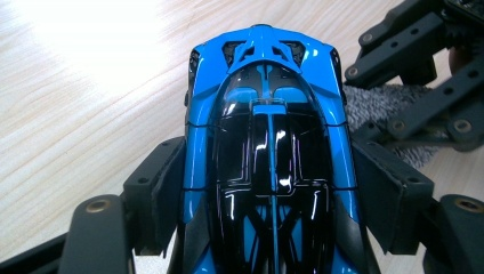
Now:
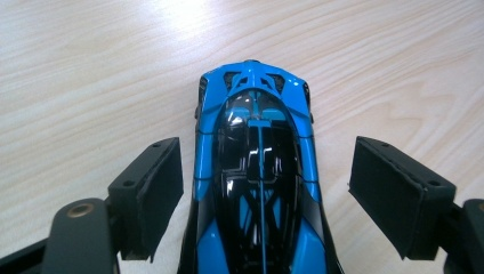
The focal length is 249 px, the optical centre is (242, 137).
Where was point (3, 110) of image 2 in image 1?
out of view
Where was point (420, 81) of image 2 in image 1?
hidden
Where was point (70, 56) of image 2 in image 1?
out of view
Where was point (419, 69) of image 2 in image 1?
hidden
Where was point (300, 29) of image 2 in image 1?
[99, 135]
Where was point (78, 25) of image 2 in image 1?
out of view
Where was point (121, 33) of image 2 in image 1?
out of view
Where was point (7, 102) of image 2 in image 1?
out of view
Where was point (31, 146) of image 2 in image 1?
out of view
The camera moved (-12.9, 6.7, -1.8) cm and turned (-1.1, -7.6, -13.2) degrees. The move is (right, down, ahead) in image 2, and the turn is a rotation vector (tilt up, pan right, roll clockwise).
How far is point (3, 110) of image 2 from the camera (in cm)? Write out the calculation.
Match in image 1: out of view, so can't triangulate
Depth by eye ~ 15.4 cm
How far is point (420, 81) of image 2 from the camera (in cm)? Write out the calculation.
Match in image 1: hidden, so can't triangulate
Depth by eye ~ 19.5 cm
